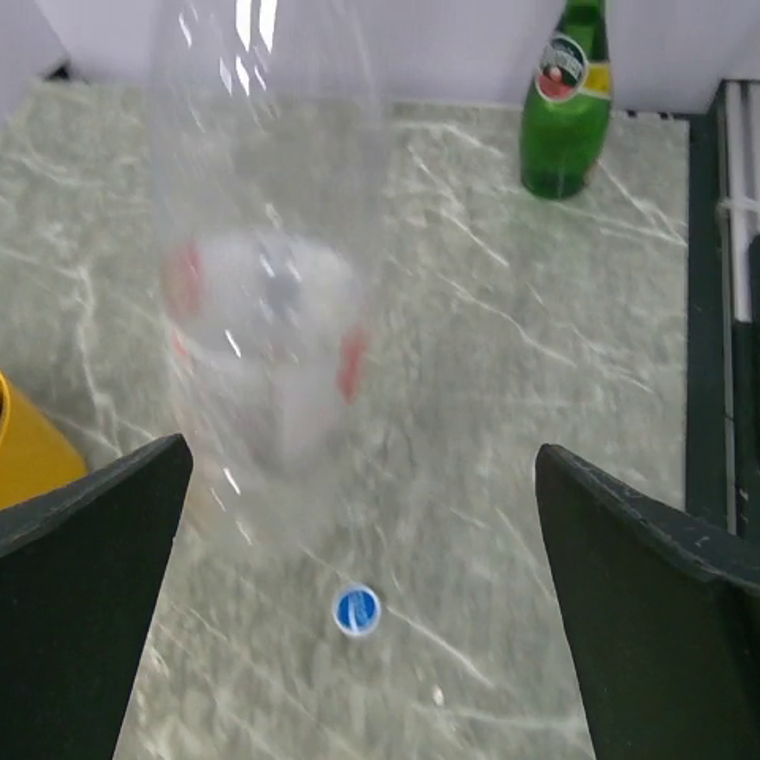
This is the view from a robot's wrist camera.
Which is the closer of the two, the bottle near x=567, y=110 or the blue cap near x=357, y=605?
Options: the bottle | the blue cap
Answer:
the blue cap
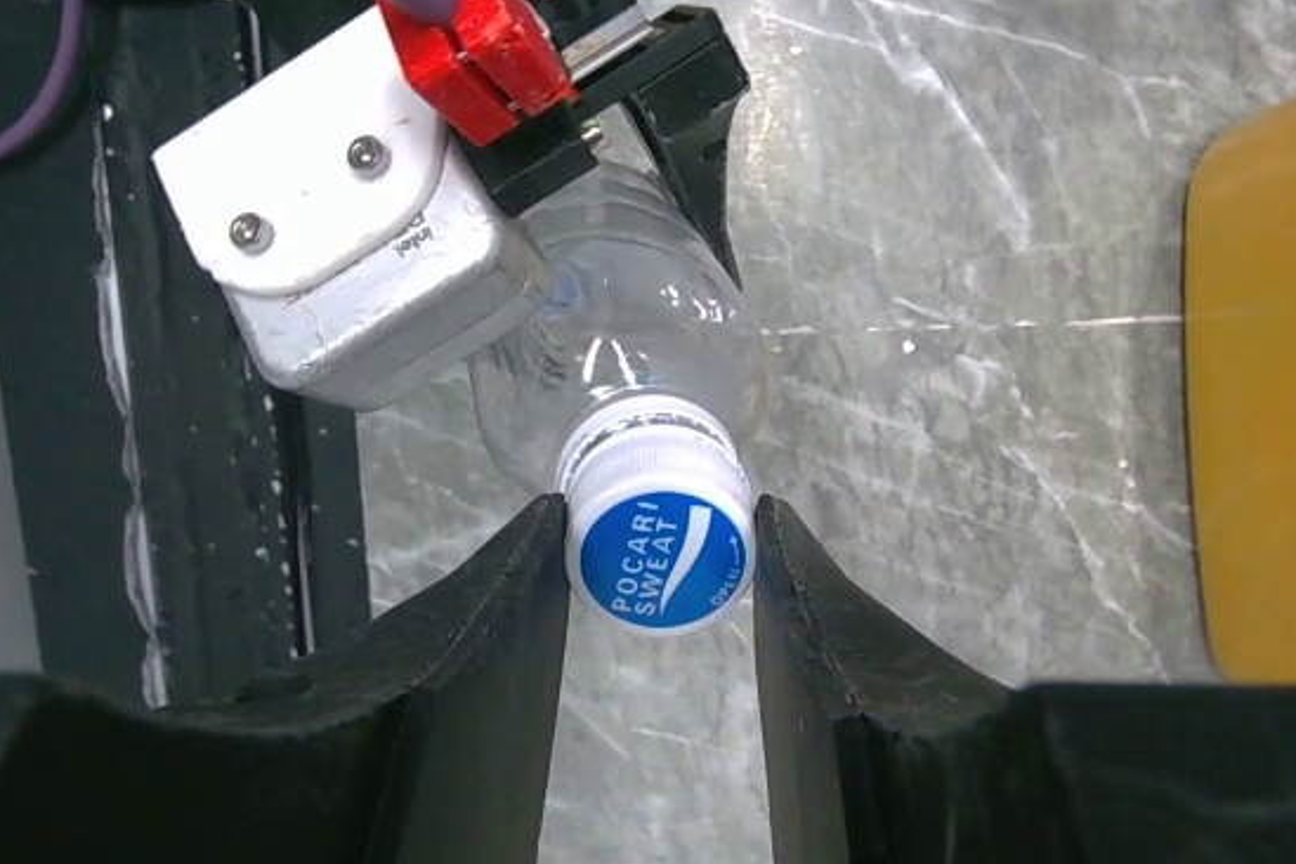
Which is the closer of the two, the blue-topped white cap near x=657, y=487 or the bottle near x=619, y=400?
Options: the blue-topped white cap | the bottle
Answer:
the blue-topped white cap
